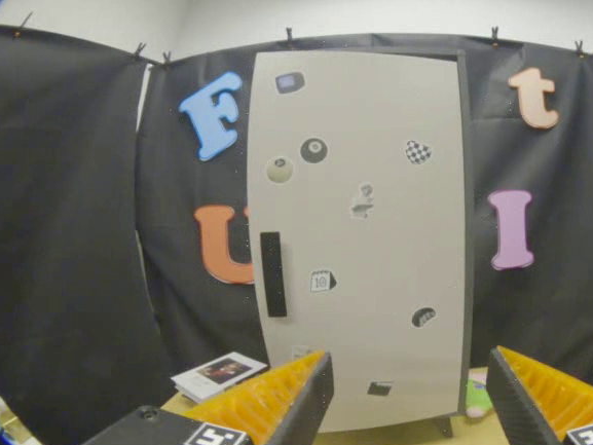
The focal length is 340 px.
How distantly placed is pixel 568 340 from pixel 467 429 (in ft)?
2.471

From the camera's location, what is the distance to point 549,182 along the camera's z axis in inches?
37.44

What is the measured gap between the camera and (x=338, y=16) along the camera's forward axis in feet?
3.888

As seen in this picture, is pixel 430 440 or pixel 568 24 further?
pixel 568 24

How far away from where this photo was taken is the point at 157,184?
1.202 meters

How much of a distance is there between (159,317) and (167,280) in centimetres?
18.9

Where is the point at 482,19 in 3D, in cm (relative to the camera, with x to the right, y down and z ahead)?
(68.4, -101.5, 101.3)

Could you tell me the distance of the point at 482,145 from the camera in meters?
1.017

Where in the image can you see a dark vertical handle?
(272, 273)

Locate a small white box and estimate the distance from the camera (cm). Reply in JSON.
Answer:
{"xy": [218, 375], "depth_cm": 85.8}

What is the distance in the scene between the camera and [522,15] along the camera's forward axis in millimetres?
956

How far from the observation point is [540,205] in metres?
0.964

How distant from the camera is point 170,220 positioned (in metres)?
1.191

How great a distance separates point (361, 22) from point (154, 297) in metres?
1.491

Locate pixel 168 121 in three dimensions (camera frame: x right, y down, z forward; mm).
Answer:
(-540, -448, 1234)

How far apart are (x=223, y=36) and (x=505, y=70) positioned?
4.046ft

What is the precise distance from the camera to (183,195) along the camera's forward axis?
3.941ft

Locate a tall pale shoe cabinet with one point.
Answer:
[359, 232]

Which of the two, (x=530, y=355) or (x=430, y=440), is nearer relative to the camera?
(x=430, y=440)
